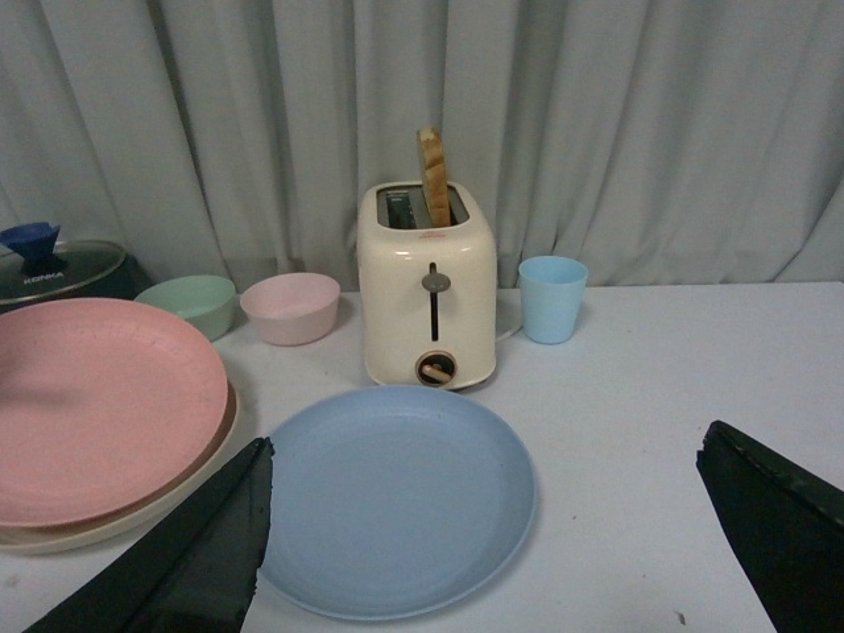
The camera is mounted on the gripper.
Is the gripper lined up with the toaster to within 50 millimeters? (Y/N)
N
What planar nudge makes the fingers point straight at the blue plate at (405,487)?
23 millimeters to the left / 256 millimeters down
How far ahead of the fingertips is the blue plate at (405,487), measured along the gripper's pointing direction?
~223 millimeters
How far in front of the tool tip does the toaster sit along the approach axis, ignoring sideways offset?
~331 millimeters
